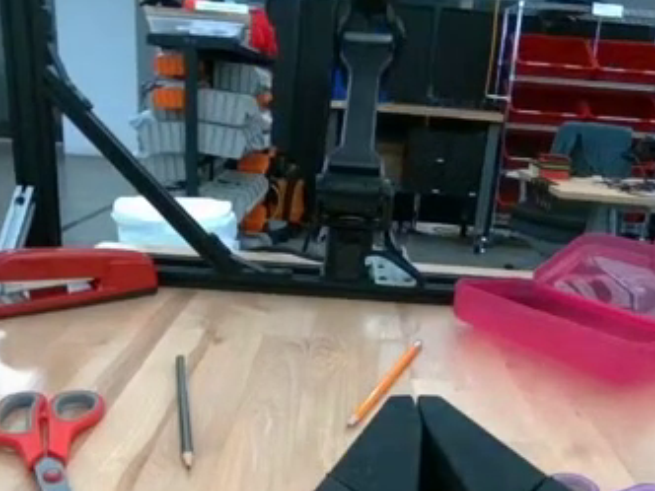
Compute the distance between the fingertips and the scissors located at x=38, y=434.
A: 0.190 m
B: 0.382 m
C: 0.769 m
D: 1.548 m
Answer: B
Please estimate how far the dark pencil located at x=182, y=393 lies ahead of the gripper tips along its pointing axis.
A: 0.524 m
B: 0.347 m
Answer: B
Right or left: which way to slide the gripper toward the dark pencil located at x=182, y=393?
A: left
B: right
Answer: A
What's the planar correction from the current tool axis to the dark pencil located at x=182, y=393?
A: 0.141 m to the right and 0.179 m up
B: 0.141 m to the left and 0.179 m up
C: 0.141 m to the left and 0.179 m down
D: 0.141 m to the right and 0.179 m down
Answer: C
